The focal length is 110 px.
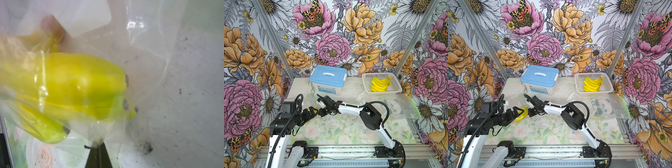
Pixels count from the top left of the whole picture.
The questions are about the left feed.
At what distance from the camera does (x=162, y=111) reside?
10.9cm

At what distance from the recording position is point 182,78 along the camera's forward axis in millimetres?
105

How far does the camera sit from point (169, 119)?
10.7 cm

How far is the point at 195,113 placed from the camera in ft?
0.328

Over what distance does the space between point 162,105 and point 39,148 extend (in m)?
0.201

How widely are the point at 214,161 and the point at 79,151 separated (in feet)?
0.425

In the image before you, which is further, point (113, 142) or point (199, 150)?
point (113, 142)

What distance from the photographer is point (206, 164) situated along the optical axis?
0.095 meters

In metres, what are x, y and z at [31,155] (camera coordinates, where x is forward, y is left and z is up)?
(0.187, 0.144, -0.120)

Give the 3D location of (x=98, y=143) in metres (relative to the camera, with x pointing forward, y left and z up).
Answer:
(0.088, 0.011, -0.044)

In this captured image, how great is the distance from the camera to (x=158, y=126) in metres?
0.110

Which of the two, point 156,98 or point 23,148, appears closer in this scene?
point 156,98

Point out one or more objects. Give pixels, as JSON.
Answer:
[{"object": "zip-top bag", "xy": [146, 50]}]

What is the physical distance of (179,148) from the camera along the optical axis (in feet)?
0.336

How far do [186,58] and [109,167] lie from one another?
3.94 inches

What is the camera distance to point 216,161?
93 millimetres

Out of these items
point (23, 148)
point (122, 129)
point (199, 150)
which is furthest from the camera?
point (23, 148)

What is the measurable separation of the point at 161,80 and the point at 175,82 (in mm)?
11
